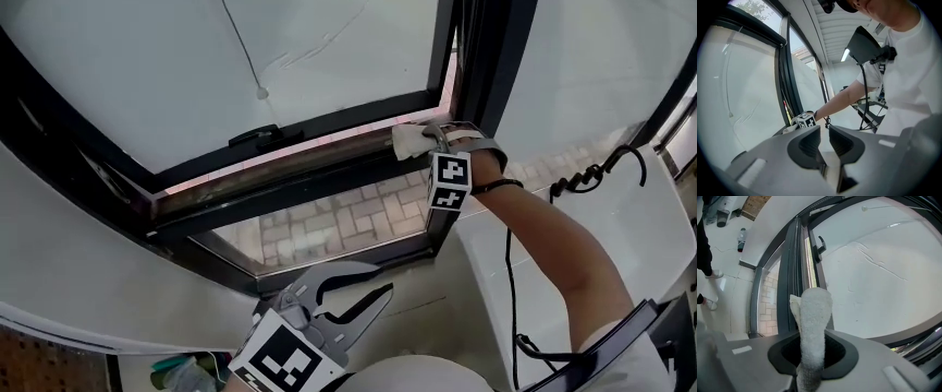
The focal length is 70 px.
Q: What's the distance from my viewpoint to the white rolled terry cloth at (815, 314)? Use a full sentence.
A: Along the camera's viewing axis, the white rolled terry cloth at (815, 314) is 8.0 centimeters out.
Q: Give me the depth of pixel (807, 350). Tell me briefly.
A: From the lens, pixel (807, 350) is about 7.0 centimeters away.
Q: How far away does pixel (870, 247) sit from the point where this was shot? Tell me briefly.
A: The distance between the lens and pixel (870, 247) is 17.3 centimeters.
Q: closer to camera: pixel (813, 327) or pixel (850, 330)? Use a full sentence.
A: Out of pixel (813, 327) and pixel (850, 330), closest to the camera is pixel (813, 327).
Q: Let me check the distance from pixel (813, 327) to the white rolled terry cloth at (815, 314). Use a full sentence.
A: In the real scene, pixel (813, 327) and the white rolled terry cloth at (815, 314) are separated by 1.7 centimeters, point to point.
